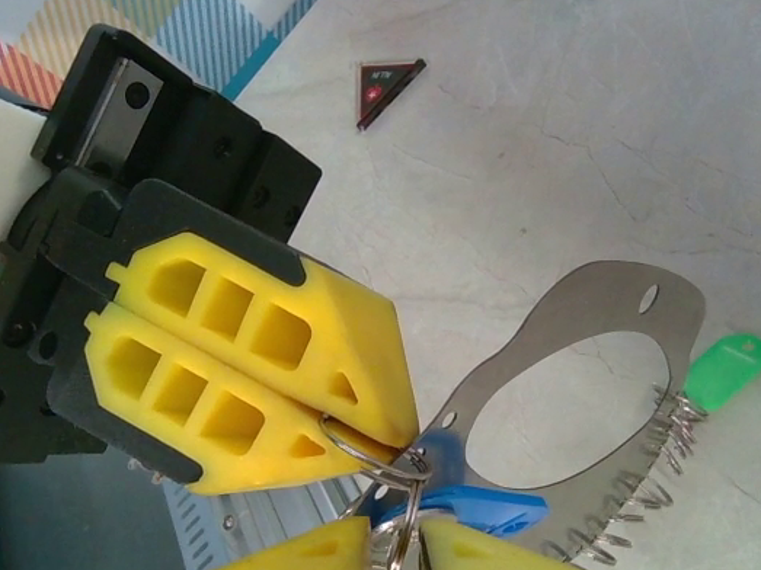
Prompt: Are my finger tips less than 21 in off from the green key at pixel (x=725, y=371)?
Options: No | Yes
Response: Yes

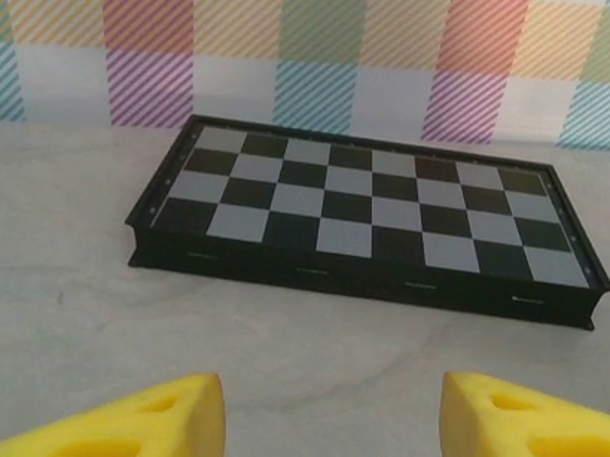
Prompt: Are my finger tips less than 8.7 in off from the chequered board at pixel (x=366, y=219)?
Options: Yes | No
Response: No

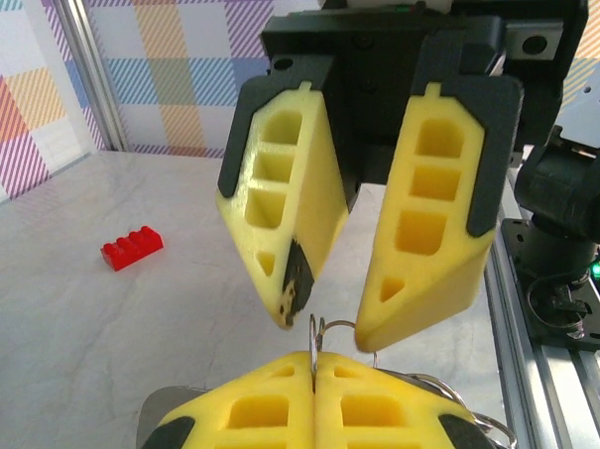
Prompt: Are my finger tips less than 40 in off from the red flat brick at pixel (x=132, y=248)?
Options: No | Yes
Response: Yes

